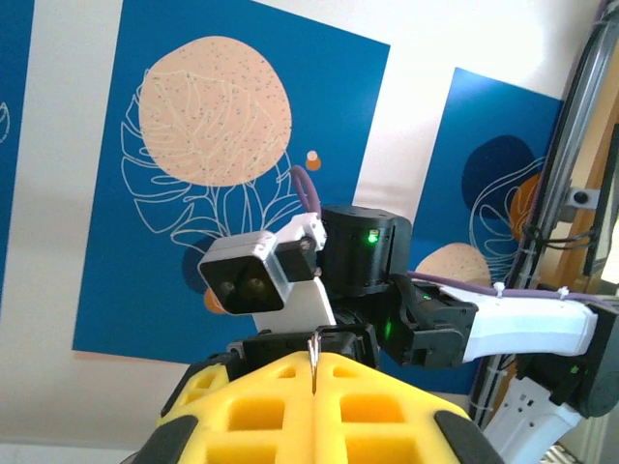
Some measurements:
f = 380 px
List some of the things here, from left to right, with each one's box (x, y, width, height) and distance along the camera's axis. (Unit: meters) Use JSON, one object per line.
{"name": "blue abstract art poster", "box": [74, 0, 315, 362], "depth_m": 0.602}
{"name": "blue abstract art poster", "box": [389, 69, 172, 324], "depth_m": 0.701}
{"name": "metal pole", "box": [471, 8, 148, 420], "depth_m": 0.686}

